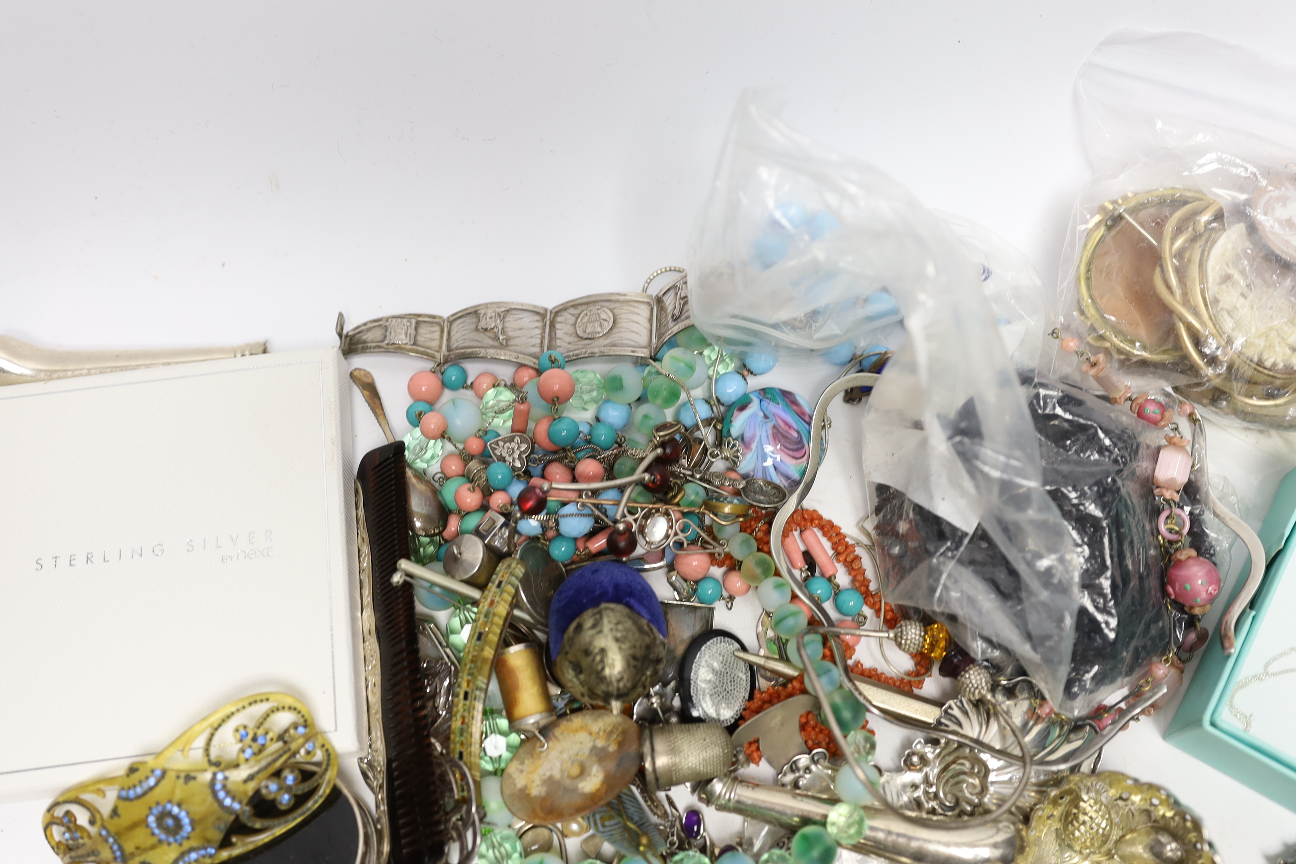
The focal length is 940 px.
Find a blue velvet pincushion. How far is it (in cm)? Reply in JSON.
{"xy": [601, 592], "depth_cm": 23.5}
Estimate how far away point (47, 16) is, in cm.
29.9
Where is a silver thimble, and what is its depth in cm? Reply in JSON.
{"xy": [684, 753], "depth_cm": 23.4}
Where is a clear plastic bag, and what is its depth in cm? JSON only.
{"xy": [942, 375], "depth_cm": 22.3}
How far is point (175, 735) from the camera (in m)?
0.234
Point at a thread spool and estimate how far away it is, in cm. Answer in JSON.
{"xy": [524, 687], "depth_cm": 23.1}
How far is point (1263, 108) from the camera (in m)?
0.273
